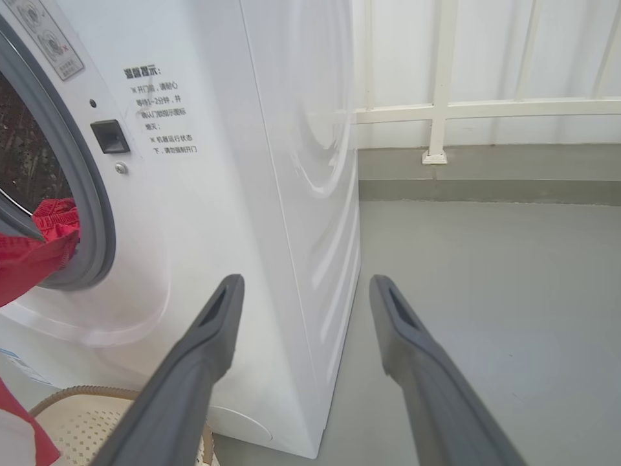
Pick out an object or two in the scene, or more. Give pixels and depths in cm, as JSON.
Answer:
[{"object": "white railing", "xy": [529, 107], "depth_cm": 80.4}]

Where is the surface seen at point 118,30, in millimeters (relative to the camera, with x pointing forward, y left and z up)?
(138, 88, 94)

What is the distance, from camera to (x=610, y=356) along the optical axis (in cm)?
48.7

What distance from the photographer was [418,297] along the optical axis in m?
0.630

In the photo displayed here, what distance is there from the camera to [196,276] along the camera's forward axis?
230mm

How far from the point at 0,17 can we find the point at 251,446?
0.514 metres

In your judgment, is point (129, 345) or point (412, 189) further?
point (412, 189)

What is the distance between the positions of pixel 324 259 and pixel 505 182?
0.676 meters

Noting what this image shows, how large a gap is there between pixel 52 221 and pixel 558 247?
0.921 meters

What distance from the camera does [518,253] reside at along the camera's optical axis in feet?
2.298

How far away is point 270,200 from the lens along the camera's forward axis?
21.8cm

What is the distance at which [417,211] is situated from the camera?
871 mm

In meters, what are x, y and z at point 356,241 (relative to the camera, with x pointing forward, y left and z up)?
(0.613, -0.089, -0.018)

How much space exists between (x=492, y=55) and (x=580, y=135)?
36.6 centimetres

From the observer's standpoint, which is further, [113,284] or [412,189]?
[412,189]

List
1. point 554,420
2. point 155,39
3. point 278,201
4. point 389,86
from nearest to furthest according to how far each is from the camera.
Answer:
point 155,39
point 278,201
point 554,420
point 389,86

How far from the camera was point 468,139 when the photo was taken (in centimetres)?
97.2

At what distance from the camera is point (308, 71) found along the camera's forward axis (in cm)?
27.2
